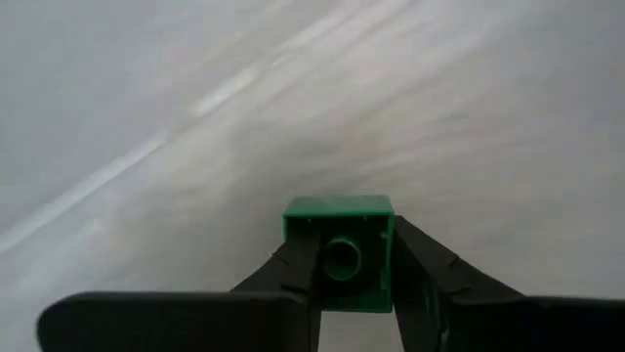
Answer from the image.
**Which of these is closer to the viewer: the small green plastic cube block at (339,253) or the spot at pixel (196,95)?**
the small green plastic cube block at (339,253)

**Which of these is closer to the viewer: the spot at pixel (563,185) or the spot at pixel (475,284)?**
the spot at pixel (475,284)

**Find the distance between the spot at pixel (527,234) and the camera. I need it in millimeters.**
about 141 mm

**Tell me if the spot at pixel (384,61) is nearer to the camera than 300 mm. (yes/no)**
yes

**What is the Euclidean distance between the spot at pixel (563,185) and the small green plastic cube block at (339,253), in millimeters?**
about 117 mm

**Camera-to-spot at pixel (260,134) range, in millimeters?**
about 122 mm

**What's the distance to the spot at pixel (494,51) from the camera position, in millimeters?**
about 132 mm

